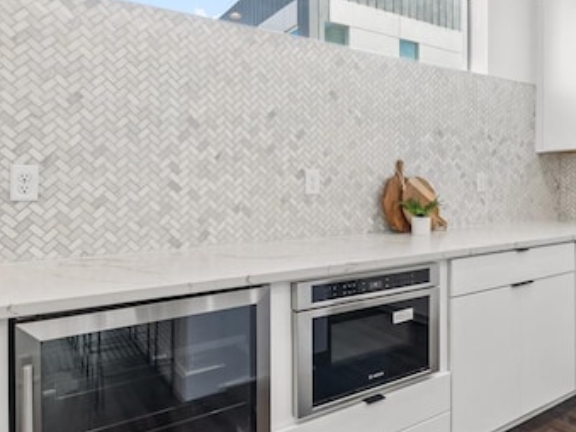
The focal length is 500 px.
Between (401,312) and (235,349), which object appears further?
(401,312)

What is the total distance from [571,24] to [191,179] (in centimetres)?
262

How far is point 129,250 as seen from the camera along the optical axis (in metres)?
1.96

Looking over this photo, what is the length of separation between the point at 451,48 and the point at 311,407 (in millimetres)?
2357

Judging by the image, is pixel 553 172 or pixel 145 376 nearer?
pixel 145 376

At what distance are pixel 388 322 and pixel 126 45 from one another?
1.40 m

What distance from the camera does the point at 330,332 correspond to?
1652mm

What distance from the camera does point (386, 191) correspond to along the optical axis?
2504mm

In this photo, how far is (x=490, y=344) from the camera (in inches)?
80.9

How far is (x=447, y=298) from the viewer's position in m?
1.91

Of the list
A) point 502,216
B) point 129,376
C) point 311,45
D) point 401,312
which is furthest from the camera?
point 502,216

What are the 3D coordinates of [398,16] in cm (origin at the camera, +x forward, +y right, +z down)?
(271, 64, -114)

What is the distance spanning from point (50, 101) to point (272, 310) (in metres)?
1.05

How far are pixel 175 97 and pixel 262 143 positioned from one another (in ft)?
1.30

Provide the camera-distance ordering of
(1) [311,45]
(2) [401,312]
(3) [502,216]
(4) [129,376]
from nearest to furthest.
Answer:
1. (4) [129,376]
2. (2) [401,312]
3. (1) [311,45]
4. (3) [502,216]

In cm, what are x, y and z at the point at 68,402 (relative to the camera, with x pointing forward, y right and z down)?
(128, -50, 43)

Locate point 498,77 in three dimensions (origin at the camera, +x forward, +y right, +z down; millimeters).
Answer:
(2995, 1368, -900)

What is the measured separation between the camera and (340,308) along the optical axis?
165 cm

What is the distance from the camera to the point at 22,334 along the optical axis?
1218 millimetres

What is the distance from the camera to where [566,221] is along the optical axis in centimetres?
318

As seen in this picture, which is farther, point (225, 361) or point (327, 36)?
point (327, 36)

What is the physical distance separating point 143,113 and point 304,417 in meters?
1.24

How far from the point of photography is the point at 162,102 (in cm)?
200
